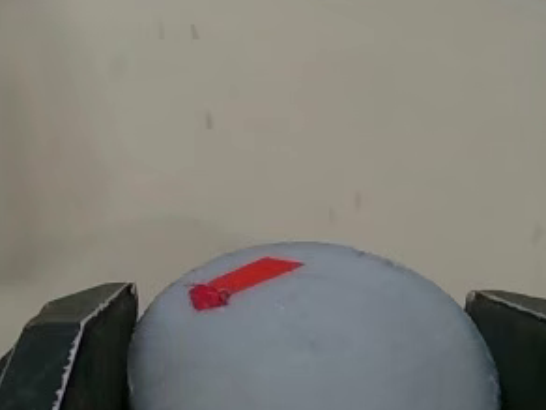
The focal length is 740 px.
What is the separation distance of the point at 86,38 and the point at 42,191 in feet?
0.183

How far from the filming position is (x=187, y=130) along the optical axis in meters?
0.187

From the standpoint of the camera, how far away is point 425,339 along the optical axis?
0.091 meters

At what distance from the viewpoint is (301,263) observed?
0.331 feet

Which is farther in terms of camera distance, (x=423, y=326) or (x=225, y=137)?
(x=225, y=137)

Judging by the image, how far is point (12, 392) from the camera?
66 millimetres

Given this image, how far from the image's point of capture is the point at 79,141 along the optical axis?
18.2 centimetres

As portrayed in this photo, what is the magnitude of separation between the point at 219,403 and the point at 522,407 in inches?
1.39

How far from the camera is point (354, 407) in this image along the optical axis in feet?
0.268

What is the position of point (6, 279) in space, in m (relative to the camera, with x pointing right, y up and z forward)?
(-0.056, -0.016, 0.154)

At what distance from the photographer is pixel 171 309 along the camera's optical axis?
9.5 centimetres

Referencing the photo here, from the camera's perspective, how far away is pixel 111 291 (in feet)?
0.297

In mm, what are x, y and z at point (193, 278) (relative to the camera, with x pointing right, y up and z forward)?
(-11, -10, 99)

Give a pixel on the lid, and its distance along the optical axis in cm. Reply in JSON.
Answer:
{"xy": [309, 399], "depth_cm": 8.2}

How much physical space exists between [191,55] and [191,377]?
5.33 inches

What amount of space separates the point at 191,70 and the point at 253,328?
0.405 feet

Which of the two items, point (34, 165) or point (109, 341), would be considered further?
point (34, 165)
